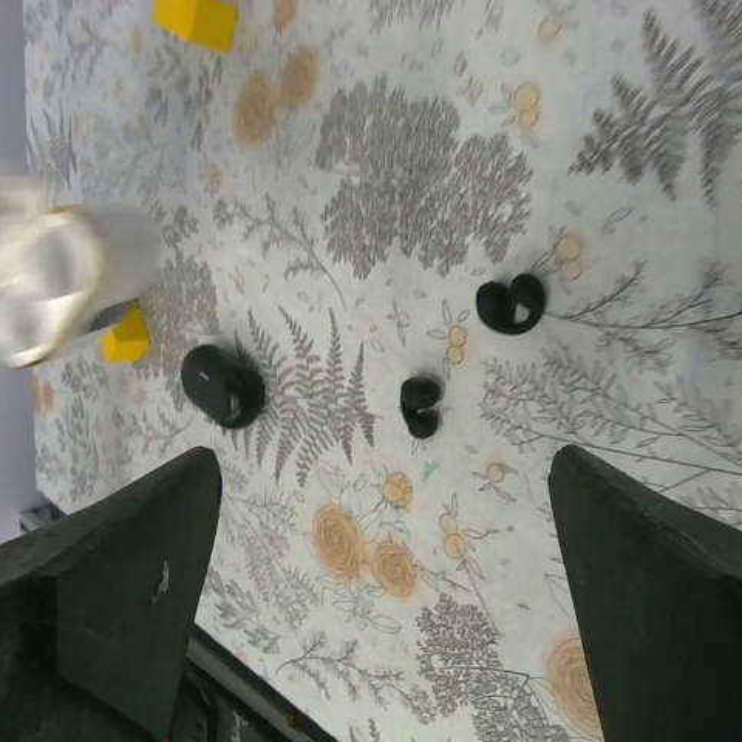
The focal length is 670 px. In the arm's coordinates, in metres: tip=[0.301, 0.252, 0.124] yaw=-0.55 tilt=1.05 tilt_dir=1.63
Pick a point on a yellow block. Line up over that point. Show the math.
Yellow block: at (124, 343)
Spot straight below the gripper: (627, 410)
Offset right in the image ≈ -0.358 m
Offset up in the image ≈ 0.017 m
Image right, in the arm's axes = (cos(yaw), sin(yaw)) = (cos(-0.55), sin(-0.55)) = (0.853, -0.523)
Image up, in the arm's axes = (-sin(yaw), cos(yaw)) = (0.523, 0.853)
Move = offset right * image right + offset up * image up = -0.358 * (0.853, -0.523) + 0.017 * (0.523, 0.853) = (-0.296, 0.202) m
Goal = tip + move = (0.301, 0.252) + (-0.296, 0.202) = (0.005, 0.454) m
Distance to move = sqrt((-0.296)^2 + 0.202^2) = 0.358 m
Already lined up (within 0.02 m)? 0.358 >= 0.02, so no
